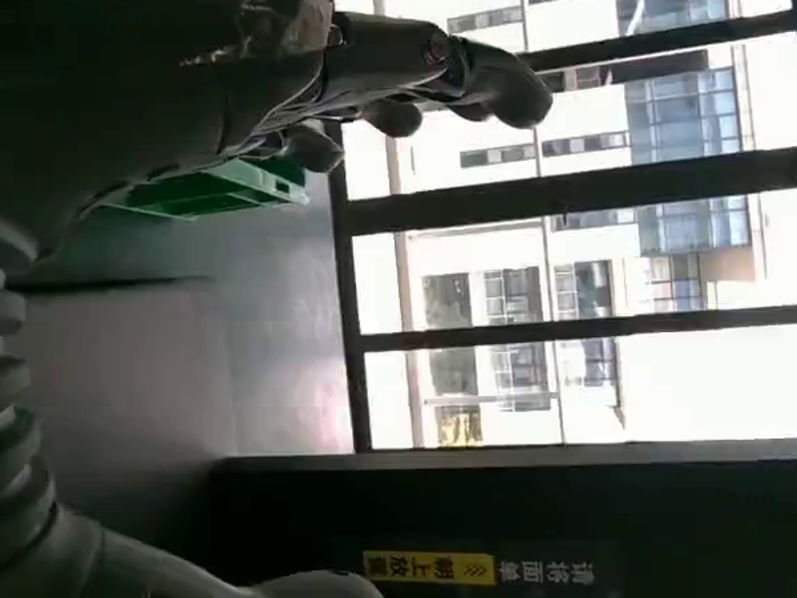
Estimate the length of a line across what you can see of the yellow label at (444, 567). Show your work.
True size ≈ 9.2 cm
Edges: (364, 564), (494, 570)
Apparent size = sqrt((494 - 364)^2 + (570 - 564)^2) = 130 px
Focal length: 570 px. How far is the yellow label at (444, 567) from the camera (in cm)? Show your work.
Depth = focal length * true size / apparent size = 570 * 9.2 / 130 = 40.3 cm
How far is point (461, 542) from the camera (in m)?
0.389
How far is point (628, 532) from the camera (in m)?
0.365
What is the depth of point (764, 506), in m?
0.344
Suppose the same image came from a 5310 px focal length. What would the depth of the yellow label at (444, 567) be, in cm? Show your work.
Depth = focal length * true size / apparent size = 5310 * 9.2 / 130 = 375.8 cm
